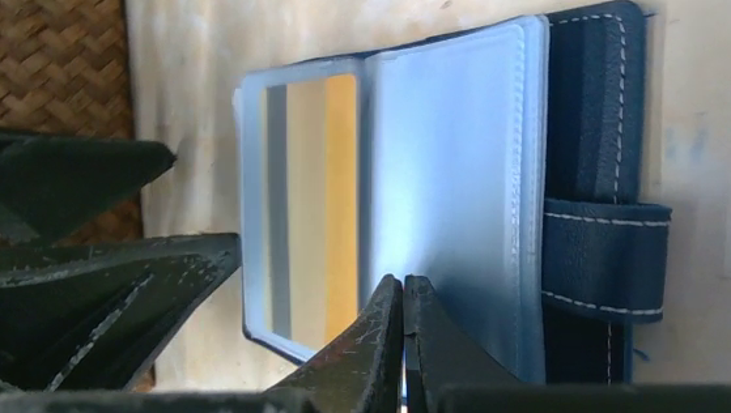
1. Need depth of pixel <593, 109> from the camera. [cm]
11.2 centimetres
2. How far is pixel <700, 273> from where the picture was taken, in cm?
10.2 centimetres
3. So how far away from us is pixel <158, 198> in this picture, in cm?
30.7 centimetres
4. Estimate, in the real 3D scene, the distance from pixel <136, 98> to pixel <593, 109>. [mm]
280 millimetres
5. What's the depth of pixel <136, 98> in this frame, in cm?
32.9 centimetres
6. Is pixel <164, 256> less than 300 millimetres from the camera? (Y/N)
Y
